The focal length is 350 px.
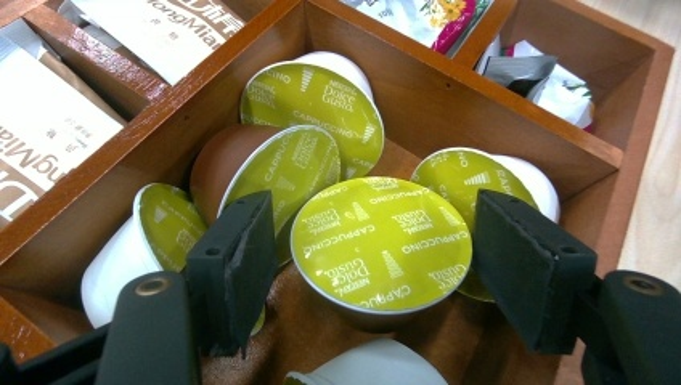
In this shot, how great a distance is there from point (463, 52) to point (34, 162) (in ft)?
0.467

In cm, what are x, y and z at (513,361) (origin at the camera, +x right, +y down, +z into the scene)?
(4.9, 4.8, 9.9)

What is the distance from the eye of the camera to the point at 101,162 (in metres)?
0.090

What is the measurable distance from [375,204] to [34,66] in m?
0.116

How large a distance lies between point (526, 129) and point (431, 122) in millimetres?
34

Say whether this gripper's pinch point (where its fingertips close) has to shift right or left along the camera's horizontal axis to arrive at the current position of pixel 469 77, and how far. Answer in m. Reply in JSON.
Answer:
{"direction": "right", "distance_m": 0.033}

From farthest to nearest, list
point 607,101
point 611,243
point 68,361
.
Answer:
point 607,101, point 611,243, point 68,361

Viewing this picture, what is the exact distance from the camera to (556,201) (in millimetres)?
114

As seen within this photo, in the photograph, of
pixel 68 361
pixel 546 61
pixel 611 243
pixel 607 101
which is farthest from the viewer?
pixel 607 101

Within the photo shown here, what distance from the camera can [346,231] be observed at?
10.3cm

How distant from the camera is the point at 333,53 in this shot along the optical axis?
0.136 metres

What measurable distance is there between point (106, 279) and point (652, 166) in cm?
23.4

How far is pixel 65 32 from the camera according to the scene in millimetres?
108

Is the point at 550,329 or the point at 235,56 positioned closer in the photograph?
the point at 550,329

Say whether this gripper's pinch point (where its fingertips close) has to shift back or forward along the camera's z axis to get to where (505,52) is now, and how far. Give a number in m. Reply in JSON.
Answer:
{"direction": "forward", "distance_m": 0.045}

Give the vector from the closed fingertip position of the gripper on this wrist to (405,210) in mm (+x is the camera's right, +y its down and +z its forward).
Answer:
(11, -2, -5)

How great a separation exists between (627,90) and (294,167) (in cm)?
13.1

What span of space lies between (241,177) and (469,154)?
6.9 cm

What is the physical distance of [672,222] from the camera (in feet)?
0.529

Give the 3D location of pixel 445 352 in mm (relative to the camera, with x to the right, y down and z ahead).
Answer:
(38, 58, 126)

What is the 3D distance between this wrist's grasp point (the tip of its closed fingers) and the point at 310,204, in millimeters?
24

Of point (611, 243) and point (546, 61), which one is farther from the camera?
point (546, 61)

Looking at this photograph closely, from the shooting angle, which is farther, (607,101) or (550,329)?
(607,101)

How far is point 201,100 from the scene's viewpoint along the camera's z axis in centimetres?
10.5

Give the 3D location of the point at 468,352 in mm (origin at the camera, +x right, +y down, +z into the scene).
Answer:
(47, 58, 127)

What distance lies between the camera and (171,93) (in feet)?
0.331

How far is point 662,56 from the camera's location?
5.07 inches
